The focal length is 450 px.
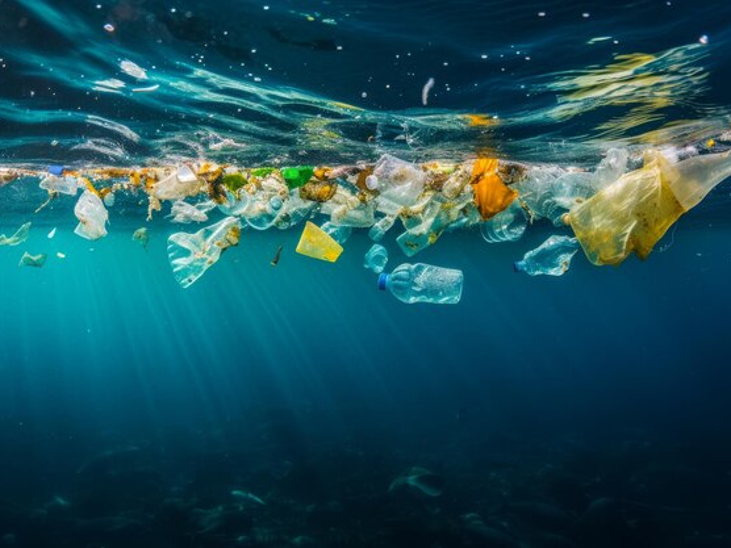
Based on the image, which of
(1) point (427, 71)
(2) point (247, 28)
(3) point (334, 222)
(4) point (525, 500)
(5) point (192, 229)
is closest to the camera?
(2) point (247, 28)

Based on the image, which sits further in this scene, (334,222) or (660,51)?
(334,222)

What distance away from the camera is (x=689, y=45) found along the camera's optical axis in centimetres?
524

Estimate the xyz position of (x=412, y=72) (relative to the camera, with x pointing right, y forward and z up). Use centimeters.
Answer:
(60, 585, 261)

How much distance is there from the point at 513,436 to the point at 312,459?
10001 mm

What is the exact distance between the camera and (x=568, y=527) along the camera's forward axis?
37.8 feet

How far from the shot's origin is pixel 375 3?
4.25 metres

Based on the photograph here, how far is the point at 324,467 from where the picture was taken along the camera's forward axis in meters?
15.9

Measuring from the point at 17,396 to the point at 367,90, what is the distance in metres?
34.2

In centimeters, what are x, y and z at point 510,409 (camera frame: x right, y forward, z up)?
(884, 2768, -826)

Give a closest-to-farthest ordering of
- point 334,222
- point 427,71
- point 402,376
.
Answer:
point 427,71
point 334,222
point 402,376

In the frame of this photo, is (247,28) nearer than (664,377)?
Yes

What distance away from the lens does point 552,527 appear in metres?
11.5

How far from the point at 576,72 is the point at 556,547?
10.2 m

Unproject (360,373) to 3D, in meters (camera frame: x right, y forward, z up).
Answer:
(-0.50, 45.00, -9.99)

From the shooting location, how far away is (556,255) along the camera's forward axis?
735 centimetres

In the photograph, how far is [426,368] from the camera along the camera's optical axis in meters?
53.5

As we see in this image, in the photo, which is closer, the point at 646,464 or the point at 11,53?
the point at 11,53

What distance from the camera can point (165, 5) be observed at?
442 centimetres

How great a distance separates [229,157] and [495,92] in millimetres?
6377

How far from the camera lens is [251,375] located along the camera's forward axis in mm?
42967

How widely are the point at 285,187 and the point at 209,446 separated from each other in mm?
13407

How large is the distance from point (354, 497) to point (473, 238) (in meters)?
21.0
